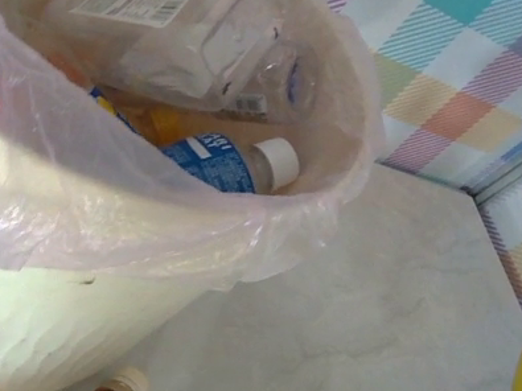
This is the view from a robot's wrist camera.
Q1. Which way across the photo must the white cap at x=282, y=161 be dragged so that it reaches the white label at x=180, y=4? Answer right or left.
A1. Left

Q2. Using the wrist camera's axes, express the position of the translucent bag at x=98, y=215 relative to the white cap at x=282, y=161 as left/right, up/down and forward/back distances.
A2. 6.6 centimetres left, 2.1 centimetres down and 14.9 centimetres back

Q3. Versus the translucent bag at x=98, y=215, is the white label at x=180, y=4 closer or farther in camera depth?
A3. Farther

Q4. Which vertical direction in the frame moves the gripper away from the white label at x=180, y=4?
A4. Down

